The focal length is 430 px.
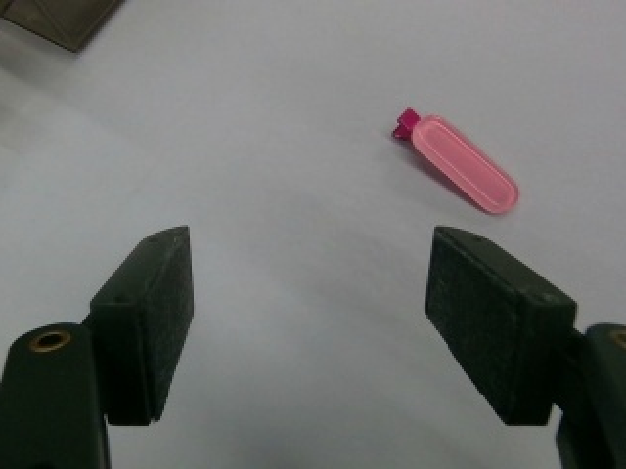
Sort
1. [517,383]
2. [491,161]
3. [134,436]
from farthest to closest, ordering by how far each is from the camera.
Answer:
[491,161]
[134,436]
[517,383]

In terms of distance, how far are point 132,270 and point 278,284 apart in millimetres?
85

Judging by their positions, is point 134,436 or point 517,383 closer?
point 517,383

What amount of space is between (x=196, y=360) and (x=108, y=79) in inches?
5.34

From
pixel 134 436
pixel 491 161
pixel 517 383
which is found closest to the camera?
pixel 517 383

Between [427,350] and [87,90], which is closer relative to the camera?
[427,350]

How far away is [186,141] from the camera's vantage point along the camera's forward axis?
0.18 metres

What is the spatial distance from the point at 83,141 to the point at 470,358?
0.17 metres

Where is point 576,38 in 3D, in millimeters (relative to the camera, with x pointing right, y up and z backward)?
(109, 82, -186)

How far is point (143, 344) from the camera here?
6.7 cm

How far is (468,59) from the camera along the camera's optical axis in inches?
7.27

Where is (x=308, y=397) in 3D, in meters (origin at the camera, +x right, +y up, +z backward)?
(-0.002, -0.056, -0.145)

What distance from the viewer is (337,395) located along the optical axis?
0.476 feet

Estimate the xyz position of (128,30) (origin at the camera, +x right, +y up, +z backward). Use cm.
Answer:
(-9.0, 10.0, -19.9)

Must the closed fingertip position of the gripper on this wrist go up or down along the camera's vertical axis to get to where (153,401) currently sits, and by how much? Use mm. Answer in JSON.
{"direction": "down", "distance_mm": 22}

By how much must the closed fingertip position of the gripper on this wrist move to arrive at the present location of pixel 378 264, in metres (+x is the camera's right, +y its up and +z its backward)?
(0.024, -0.005, -0.046)

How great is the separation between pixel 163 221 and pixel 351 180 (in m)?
0.08

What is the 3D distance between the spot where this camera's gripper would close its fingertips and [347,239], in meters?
0.05

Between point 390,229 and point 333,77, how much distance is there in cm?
7.3

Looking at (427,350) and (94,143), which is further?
(94,143)

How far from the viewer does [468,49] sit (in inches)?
7.33

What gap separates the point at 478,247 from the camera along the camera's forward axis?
90 mm

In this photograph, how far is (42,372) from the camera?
0.06m

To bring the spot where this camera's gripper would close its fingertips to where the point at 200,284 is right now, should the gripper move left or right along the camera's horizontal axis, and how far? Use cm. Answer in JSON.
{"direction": "left", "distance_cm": 4.2}

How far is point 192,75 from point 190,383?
13.3 cm

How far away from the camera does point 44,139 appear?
0.595ft

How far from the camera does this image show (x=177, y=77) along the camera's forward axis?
18.8cm
